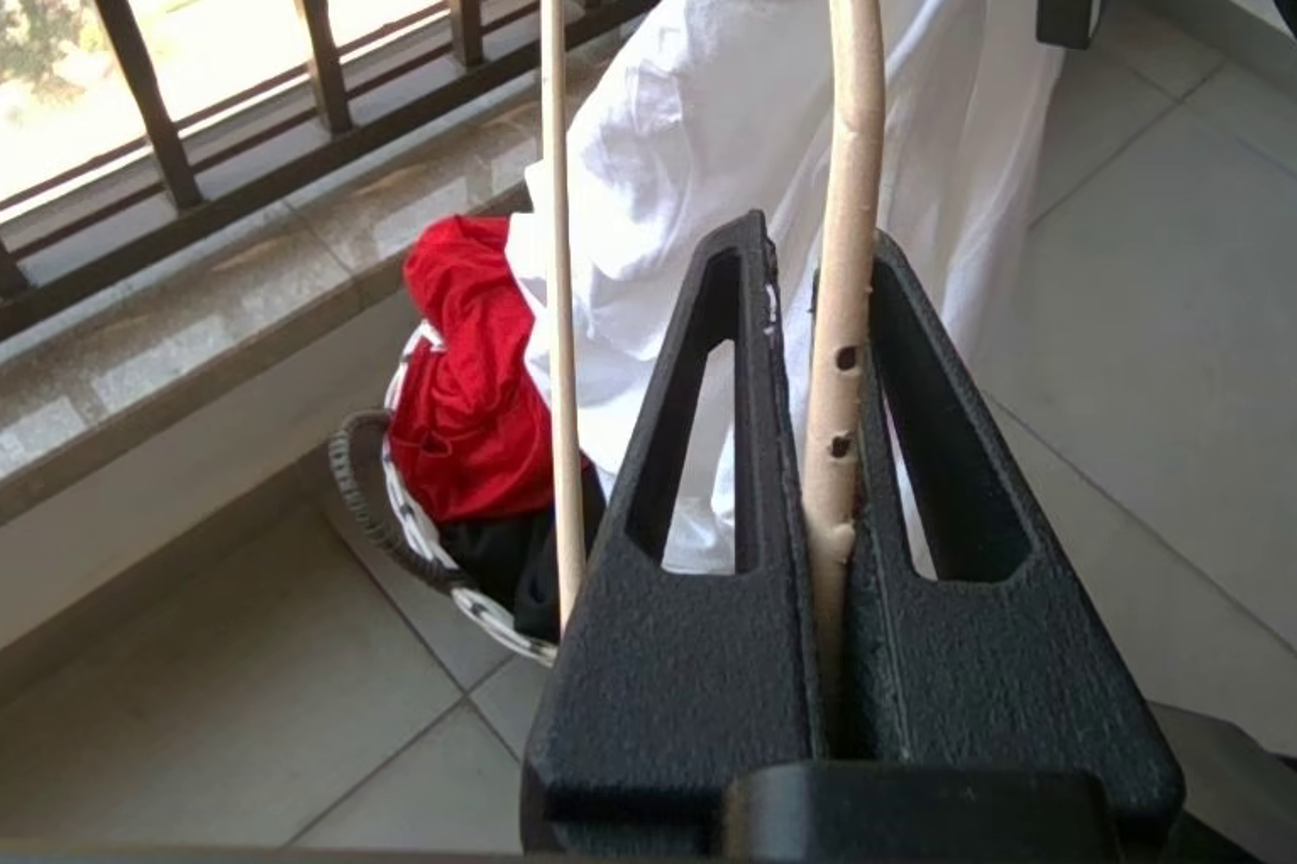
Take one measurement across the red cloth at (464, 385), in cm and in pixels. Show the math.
Actual size ≈ 20.3 cm
Edges: (450, 219), (477, 519)
Size in the image = √((477 - 450)² + (519 - 219)²) = 301 px
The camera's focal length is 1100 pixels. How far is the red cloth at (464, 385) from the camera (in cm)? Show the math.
Depth = focal length × actual size / size in the image = 1100 × 20.3 / 301 = 74.2 cm
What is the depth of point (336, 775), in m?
0.889
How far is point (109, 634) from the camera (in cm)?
93.0
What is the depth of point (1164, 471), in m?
1.141
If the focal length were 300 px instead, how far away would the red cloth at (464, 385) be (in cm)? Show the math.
Depth = focal length × actual size / size in the image = 300 × 20.3 / 301 = 20.2 cm
